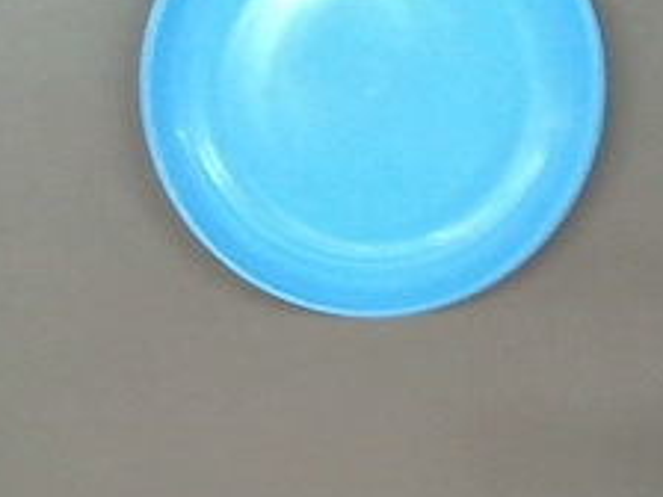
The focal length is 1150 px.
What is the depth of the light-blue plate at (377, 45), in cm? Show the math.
Real span ≈ 20.0 cm
Opposite edges: (143, 84), (605, 84)
Span in pixels = 605 - 143 = 462 px
Distance = focal length * real span / span in pixels = 1150 * 20.0 / 462 = 49.8 cm
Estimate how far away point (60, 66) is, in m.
0.529
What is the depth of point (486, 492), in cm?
55.3
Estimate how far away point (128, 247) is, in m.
0.544
